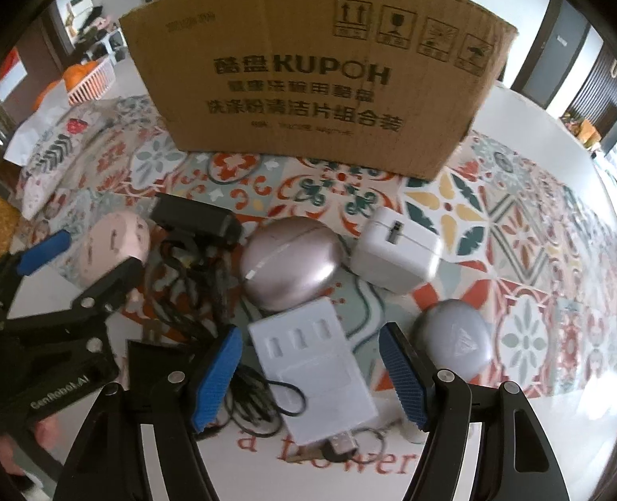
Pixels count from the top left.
The photo places the grey rounded case near (454, 348) at a depth of 0.110 meters.
The photo places the white plug cube near (398, 252) at a depth of 0.114 meters.
From where the picture was taken, the flat white charger block near (314, 364) is about 0.119 meters away.
Of the spot at (331, 473) and the spot at (350, 157), nearest the camera position is the spot at (331, 473).
The range from the camera to the metallic oval case near (290, 264) is 0.129 meters.
The camera sees the spot at (243, 300) at a depth of 0.149 meters.
The spot at (177, 71) sits 0.112 meters from the camera.
